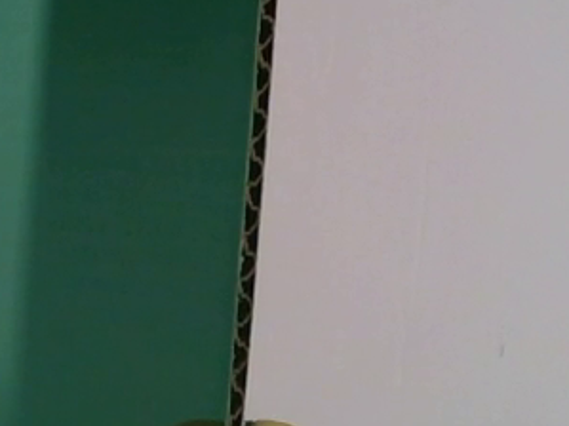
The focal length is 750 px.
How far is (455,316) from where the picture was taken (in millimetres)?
462

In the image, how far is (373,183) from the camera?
0.471m

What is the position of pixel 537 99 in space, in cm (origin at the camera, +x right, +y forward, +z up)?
(14.7, 44.2, 6.6)

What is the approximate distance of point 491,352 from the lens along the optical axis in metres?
0.458

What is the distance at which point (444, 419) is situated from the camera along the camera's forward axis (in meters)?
0.468

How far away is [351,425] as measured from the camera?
1.593 feet

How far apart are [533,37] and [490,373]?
202mm

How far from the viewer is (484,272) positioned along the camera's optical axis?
1.496ft

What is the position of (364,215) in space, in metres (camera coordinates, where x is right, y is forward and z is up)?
(0.050, 0.474, -0.002)

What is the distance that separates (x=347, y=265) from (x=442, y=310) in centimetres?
6.4

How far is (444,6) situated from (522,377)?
22.7 centimetres

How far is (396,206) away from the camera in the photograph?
46.8cm

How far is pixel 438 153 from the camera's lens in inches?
18.06

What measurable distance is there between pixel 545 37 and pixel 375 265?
0.169m

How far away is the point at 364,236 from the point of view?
1.558ft

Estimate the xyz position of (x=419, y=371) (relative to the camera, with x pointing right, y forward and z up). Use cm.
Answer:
(8.3, 47.1, -9.8)

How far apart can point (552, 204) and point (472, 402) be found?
5.06 inches
